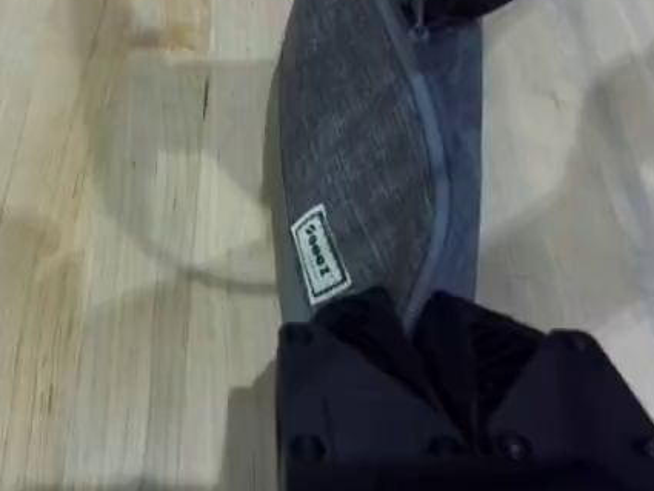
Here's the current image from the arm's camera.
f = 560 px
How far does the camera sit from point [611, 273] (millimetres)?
308 mm.

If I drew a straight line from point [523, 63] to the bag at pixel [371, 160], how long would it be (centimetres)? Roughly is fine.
19 cm.

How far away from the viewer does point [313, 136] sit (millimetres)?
244 mm.

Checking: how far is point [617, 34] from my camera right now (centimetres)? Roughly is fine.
40 cm.

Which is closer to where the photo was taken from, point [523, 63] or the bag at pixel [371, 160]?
The bag at pixel [371, 160].

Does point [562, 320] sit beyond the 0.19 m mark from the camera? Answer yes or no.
Yes.

